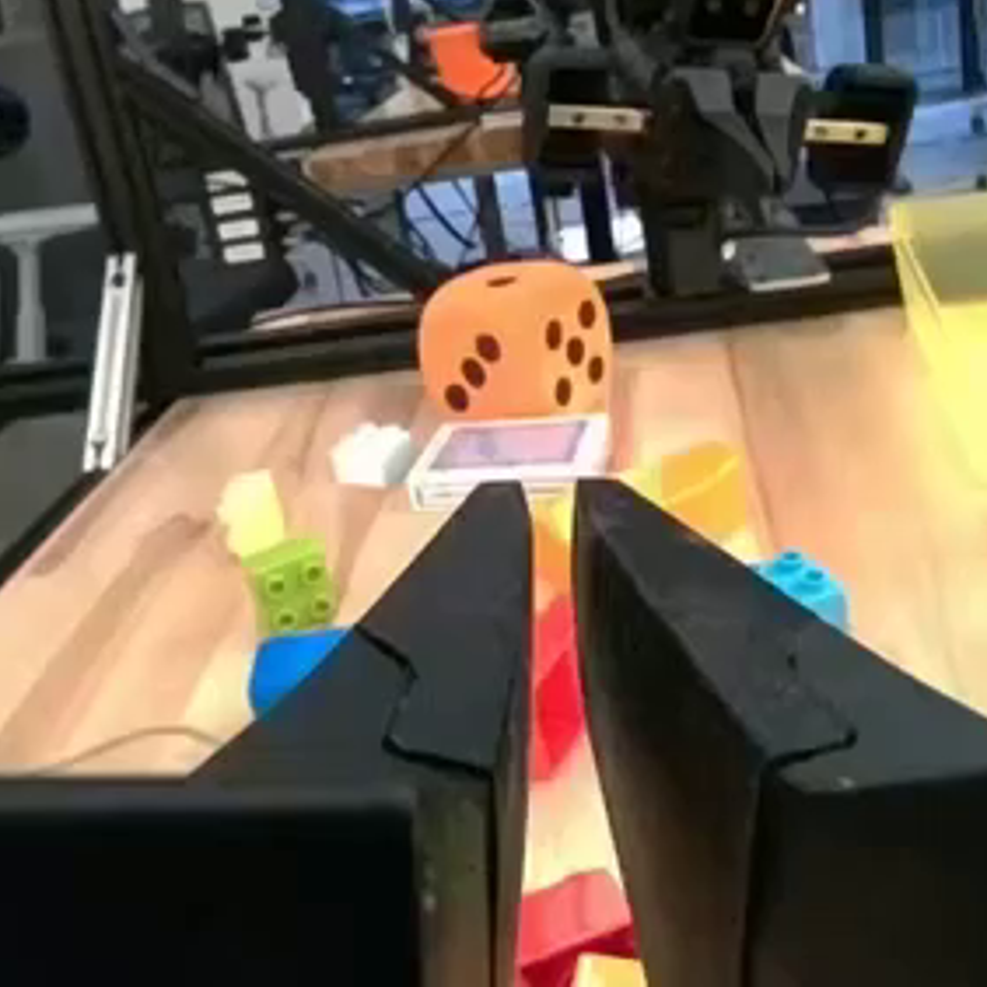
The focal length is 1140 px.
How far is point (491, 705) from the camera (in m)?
0.065
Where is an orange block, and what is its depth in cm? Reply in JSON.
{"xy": [516, 334], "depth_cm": 60.5}
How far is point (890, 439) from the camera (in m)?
0.544
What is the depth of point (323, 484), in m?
0.618
